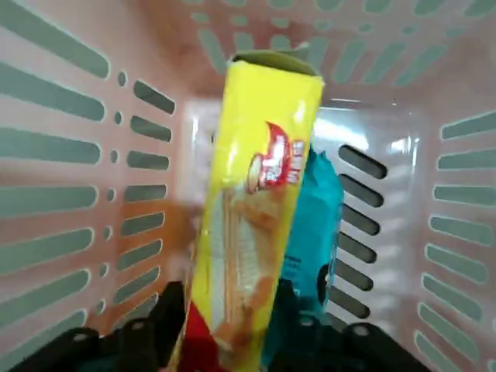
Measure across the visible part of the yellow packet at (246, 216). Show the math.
Real span ~ 3.0 cm
Edge pixels: (204, 208), (291, 225)
Span in pixels = sqrt((291 - 204)**2 + (225 - 208)**2) = 89 px
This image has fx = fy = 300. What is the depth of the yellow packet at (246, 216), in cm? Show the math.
Distance from the camera = focal length * real span / span in pixels = 300 * 3.0 / 89 = 10.1 cm
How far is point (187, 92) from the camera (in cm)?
18.5
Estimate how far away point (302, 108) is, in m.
0.100
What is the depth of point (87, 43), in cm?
10.0
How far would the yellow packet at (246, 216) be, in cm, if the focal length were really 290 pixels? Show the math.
Distance from the camera = focal length * real span / span in pixels = 290 * 3.0 / 89 = 9.8 cm
